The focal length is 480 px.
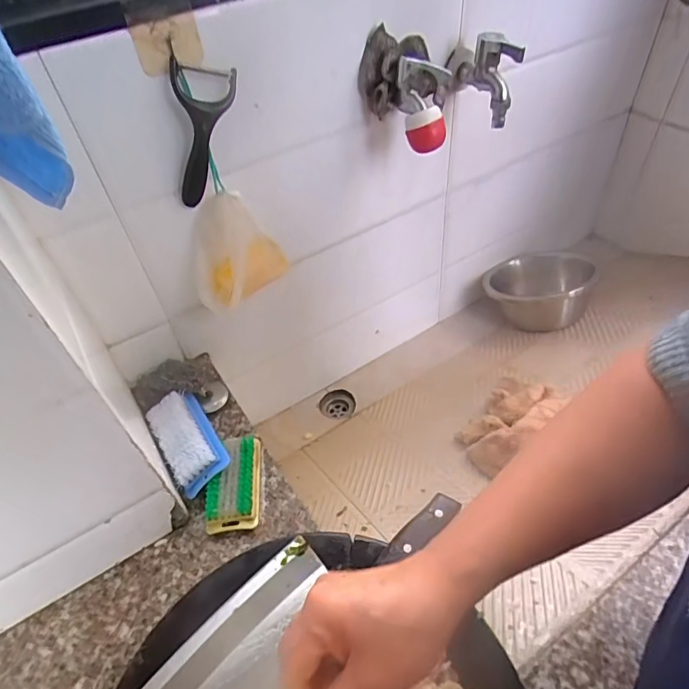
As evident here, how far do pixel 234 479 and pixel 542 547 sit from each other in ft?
1.013

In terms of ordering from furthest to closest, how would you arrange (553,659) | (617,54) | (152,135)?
1. (617,54)
2. (152,135)
3. (553,659)

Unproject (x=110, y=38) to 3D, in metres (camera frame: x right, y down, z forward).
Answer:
(-0.192, -0.251, 0.397)

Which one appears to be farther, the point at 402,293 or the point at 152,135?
the point at 402,293

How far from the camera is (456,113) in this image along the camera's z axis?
2.062 ft

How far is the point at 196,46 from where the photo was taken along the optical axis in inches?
16.96

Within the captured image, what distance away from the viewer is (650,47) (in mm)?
827

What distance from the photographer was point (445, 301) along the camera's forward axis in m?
0.870

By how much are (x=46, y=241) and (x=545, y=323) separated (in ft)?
2.347

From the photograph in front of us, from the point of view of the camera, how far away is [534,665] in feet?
1.304

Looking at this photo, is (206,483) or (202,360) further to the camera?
(202,360)

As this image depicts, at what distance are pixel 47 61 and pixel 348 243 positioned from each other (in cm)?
37.9

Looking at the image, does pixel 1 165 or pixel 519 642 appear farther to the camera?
pixel 519 642

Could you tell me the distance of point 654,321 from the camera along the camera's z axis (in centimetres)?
75.1

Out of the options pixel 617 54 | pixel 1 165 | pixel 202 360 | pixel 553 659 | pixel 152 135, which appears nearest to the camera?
pixel 1 165

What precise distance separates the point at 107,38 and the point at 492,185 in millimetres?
556

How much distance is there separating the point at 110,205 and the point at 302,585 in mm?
398

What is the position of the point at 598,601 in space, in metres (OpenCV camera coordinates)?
(0.225, 0.228, 0.429)

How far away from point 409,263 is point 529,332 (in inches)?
9.80

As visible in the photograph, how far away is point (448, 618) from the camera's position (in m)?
0.265

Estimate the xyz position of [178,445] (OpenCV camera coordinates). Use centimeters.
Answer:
(-17.5, 10.7, 51.3)

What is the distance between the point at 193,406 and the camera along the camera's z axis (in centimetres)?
56.1

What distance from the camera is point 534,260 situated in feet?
2.780
